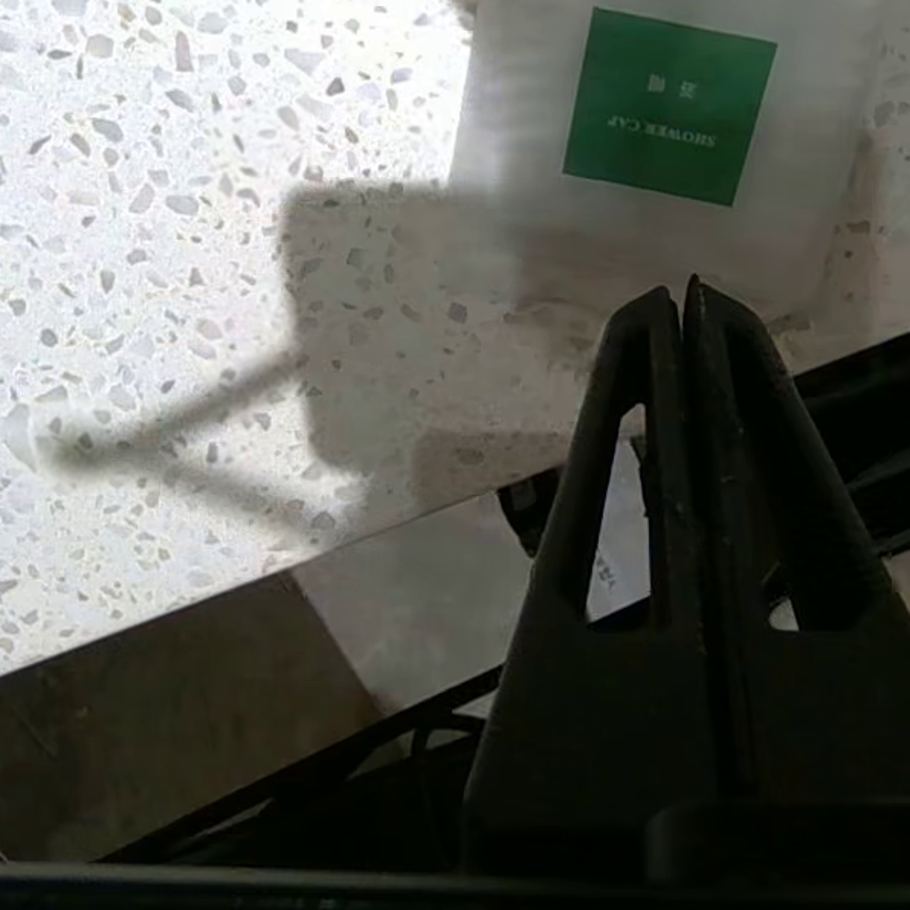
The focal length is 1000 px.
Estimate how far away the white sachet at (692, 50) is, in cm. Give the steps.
Actual size ≈ 6.3 cm
Opposite edges: (478, 19), (871, 76)
Apparent size = √((871 - 478)² + (76 - 19)²) = 397 px
Distance from the camera = focal length × actual size / apparent size = 1000 × 6.3 / 397 = 15.9 cm
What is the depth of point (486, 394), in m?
0.192
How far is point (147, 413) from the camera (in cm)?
18.7
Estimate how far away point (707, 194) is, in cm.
16.8
